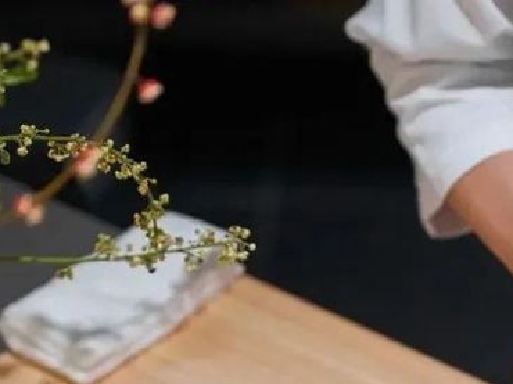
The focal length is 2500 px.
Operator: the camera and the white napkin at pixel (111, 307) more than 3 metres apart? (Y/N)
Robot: N
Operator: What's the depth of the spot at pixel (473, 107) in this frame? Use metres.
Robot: 1.591 metres
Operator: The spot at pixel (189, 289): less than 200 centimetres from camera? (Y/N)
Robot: Y
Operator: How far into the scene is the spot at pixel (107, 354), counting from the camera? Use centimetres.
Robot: 156.0 centimetres
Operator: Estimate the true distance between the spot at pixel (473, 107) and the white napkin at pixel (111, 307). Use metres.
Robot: 0.264 metres
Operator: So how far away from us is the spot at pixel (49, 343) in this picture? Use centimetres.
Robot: 156.6 centimetres
